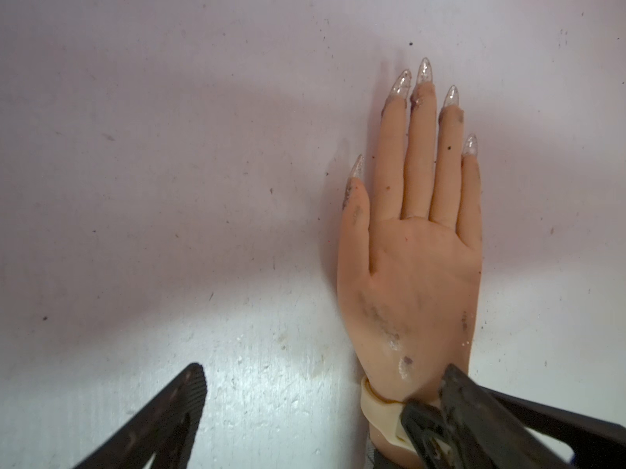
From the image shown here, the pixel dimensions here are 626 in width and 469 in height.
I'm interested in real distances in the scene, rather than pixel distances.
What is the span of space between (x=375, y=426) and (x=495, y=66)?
0.919 ft

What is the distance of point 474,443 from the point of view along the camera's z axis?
78 mm

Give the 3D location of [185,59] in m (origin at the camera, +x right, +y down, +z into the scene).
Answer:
(-0.058, -0.075, 0.119)

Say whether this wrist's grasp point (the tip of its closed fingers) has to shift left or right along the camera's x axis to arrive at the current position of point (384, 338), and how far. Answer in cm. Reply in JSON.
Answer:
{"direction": "right", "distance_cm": 3.5}

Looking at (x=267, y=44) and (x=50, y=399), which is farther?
(x=267, y=44)

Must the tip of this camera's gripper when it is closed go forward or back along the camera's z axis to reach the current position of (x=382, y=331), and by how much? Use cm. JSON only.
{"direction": "forward", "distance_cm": 3.9}

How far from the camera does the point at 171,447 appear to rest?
8.2 cm

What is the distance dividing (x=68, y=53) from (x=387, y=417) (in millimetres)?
213

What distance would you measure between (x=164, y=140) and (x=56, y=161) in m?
0.04

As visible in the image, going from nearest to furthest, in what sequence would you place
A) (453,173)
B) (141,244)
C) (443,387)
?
(443,387), (141,244), (453,173)

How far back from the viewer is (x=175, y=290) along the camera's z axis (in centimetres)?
12.3

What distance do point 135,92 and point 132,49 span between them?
1.7cm

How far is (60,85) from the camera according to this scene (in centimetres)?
10.1

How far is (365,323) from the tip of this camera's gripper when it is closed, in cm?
4.7

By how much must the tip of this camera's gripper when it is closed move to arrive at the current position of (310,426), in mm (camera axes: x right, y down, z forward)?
(-3, 59, 64)

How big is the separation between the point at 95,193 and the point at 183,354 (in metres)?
0.08

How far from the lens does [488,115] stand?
221mm

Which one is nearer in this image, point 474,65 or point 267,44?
point 267,44

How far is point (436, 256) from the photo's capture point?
0.477 ft

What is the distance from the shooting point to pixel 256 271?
0.455ft

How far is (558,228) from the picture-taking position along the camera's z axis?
28.5cm

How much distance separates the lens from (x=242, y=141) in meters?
0.13

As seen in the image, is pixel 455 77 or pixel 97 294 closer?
pixel 97 294

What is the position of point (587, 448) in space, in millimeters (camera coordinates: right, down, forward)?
(125, 92, 119)

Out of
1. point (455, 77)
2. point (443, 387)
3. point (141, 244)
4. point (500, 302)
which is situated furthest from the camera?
point (500, 302)

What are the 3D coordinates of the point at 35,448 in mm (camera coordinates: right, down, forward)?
(-108, 78, 105)

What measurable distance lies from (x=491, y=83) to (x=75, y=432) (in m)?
0.34
